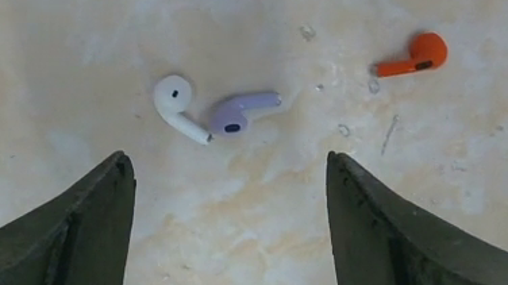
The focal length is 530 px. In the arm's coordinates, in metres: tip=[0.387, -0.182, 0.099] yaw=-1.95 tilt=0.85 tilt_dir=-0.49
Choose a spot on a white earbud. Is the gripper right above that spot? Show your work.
White earbud: at (172, 95)
Going straight down, the gripper lands at: (210, 138)
Offset right in the image ≈ -0.016 m
Offset up in the image ≈ 0.018 m
Image right, in the arm's axes = (cos(yaw), sin(yaw)) = (cos(-1.95), sin(-1.95)) = (-0.370, -0.929)
Image up, in the arm's axes = (-sin(yaw), cos(yaw)) = (0.929, -0.370)
Move = offset right × image right + offset up × image up = -0.016 × (-0.370, -0.929) + 0.018 × (0.929, -0.370) = (0.023, 0.008) m
Target = tip + move = (0.387, -0.182) + (0.023, 0.008) = (0.410, -0.174) m
Length of the move = √(0.023² + 0.008²) = 0.024 m
Lined up (within 0.02 m)? 0.024 ≥ 0.02, so no
